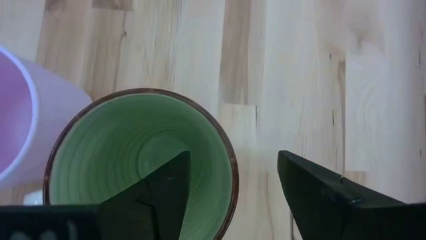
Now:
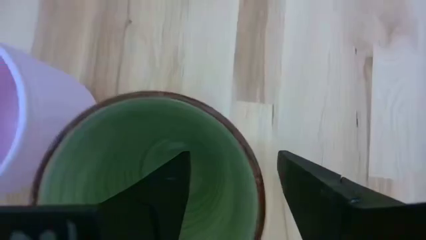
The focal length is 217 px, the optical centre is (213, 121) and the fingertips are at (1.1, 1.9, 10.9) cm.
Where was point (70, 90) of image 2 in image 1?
[73, 95]
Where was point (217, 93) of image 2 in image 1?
[205, 96]
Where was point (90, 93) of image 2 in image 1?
[90, 98]
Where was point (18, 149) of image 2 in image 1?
[31, 143]
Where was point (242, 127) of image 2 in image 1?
[228, 127]
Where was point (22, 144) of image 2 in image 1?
[34, 138]
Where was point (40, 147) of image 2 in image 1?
[49, 142]
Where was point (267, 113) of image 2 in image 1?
[251, 113]
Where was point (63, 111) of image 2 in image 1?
[68, 112]
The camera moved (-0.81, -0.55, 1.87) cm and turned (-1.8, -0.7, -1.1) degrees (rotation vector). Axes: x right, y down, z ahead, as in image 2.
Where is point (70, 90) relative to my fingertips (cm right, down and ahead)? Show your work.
In image 1: (73, 95)
Lens distortion: small
Without the rotation = (73, 95) rotated by (1.8, 0.7, 1.1) degrees = (77, 86)
Disparity in x = 77 - 70 = 7 px, too small to triangulate
Depth by eye ≈ 13.8 cm
Right of the camera = (x - centre x) × depth / focal length = (70 - 213) × 13.8 / 217 = -9.1 cm
Down from the camera = (y - centre y) × depth / focal length = (90 - 121) × 13.8 / 217 = -2.0 cm
Offset = (right, down, depth) - fingertips = (-9.1, -2.0, 13.8) - (1.1, 1.9, 10.9) = (-10.2, -3.9, 2.9) cm
If I closed now, would that point be between the fingertips? no
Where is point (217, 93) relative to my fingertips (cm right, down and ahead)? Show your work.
In image 1: (205, 96)
Lens distortion: small
Without the rotation = (205, 96) rotated by (1.8, 0.7, 1.1) degrees = (208, 89)
Disparity in x = 208 - 217 = -9 px, too small to triangulate
Depth by eye ≈ 19.1 cm
Right of the camera = (x - centre x) × depth / focal length = (217 - 213) × 19.1 / 217 = 0.4 cm
Down from the camera = (y - centre y) × depth / focal length = (93 - 121) × 19.1 / 217 = -2.5 cm
Offset = (right, down, depth) - fingertips = (0.4, -2.5, 19.1) - (1.1, 1.9, 10.9) = (-0.7, -4.4, 8.2) cm
If I closed now, would that point be between the fingertips? no
